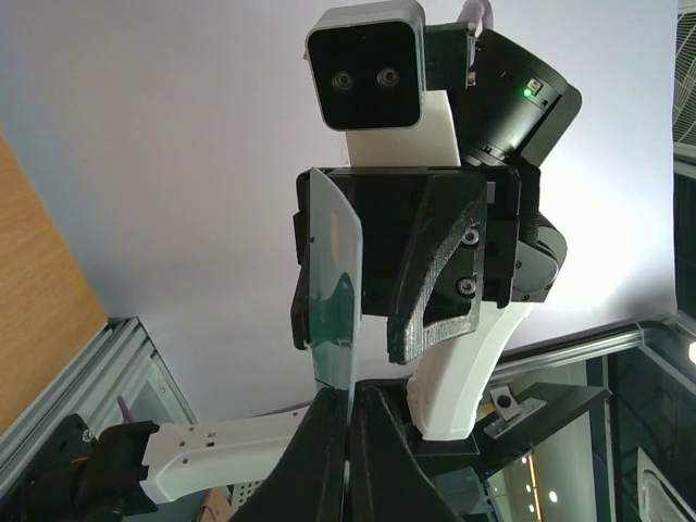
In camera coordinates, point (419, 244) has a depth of 14 cm.
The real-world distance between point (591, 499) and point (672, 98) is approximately 430 cm.
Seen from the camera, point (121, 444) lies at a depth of 43 cm.
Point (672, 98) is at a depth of 62 cm.
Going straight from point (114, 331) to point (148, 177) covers 26 cm.
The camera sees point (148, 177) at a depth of 63 cm.
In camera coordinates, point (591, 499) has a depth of 376 cm.
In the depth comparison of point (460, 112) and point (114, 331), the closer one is point (460, 112).
